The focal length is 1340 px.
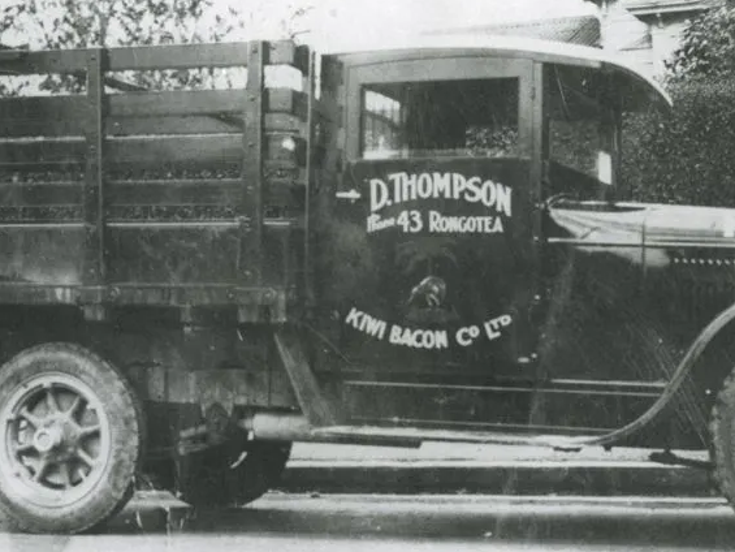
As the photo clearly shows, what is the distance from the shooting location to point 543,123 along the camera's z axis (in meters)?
5.77

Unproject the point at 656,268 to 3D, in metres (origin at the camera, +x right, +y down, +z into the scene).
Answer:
(1.23, -0.03, 5.70)

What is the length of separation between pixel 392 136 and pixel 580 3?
46.2 inches

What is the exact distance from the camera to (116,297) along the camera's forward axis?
6.05 m

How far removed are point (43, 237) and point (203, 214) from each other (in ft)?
2.53

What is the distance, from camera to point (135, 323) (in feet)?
20.5

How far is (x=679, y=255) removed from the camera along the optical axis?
5.69 meters

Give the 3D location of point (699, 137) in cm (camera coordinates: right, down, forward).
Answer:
(162, -68, 657)

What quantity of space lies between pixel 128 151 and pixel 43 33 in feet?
4.27

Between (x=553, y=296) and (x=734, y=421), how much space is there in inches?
35.8

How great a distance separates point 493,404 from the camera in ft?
19.1

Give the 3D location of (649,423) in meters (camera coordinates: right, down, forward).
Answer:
(1.16, 0.61, 5.52)

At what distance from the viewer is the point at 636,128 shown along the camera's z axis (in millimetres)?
6355

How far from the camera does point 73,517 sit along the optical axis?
19.7ft

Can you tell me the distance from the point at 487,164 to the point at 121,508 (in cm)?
228

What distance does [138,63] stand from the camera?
237 inches

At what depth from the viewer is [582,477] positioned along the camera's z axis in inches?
303

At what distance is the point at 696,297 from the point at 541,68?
3.87 ft
